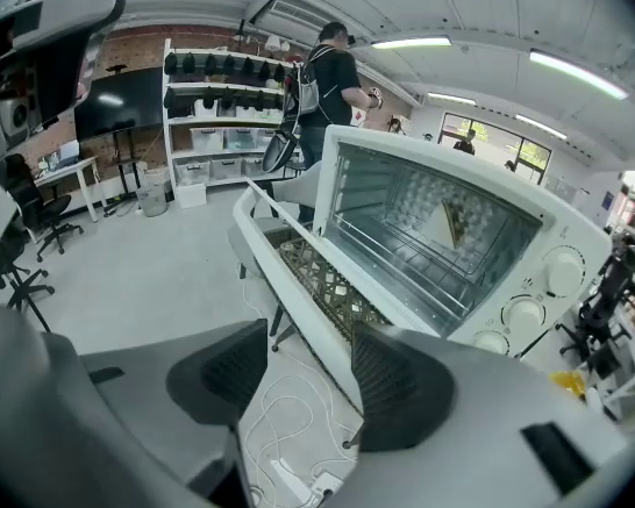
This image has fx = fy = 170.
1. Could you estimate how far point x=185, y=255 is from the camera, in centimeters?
121.9
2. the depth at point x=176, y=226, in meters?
1.495
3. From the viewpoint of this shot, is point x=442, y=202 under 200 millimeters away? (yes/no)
No
